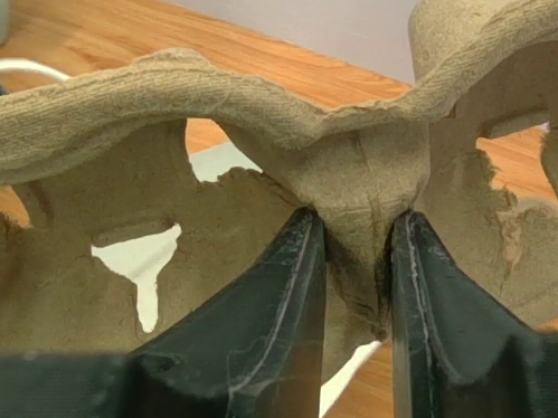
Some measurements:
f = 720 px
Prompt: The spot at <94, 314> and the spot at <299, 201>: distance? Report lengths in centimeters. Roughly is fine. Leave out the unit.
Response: 6

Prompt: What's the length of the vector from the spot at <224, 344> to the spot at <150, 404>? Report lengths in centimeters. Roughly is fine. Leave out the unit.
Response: 4

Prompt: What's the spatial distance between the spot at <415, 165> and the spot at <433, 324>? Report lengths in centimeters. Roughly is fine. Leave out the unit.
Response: 5

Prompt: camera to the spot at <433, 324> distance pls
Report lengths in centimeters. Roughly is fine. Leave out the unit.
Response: 9

